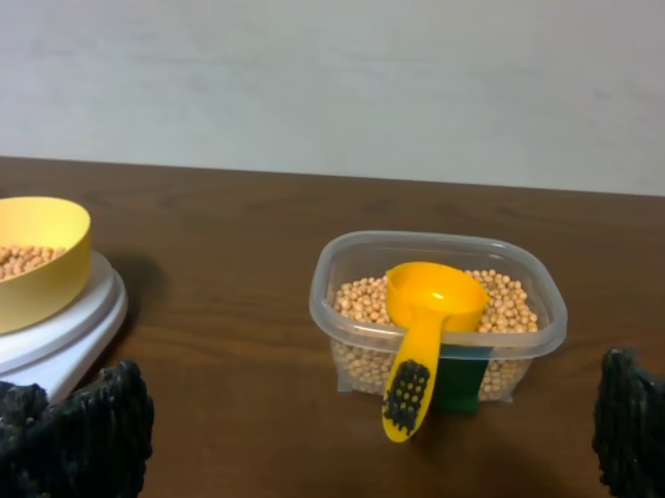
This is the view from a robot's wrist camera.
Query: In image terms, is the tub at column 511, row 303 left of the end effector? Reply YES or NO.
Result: NO
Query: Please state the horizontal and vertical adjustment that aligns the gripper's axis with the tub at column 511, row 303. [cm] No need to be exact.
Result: right: 10 cm, down: 9 cm
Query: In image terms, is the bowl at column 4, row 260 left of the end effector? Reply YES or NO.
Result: YES
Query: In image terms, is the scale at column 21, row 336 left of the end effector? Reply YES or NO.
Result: YES
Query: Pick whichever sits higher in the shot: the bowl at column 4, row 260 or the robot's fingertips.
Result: the bowl at column 4, row 260
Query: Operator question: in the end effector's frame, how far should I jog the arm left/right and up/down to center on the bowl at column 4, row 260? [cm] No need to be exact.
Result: left: 26 cm, down: 7 cm
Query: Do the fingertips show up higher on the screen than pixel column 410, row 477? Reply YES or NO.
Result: YES
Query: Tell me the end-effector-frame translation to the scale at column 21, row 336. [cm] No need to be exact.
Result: left: 21 cm, down: 10 cm, forward: 16 cm
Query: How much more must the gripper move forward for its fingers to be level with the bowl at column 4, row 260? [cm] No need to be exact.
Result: approx. 22 cm
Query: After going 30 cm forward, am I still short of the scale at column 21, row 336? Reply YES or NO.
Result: NO
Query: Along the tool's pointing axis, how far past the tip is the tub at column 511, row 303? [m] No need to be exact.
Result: approx. 0.19 m
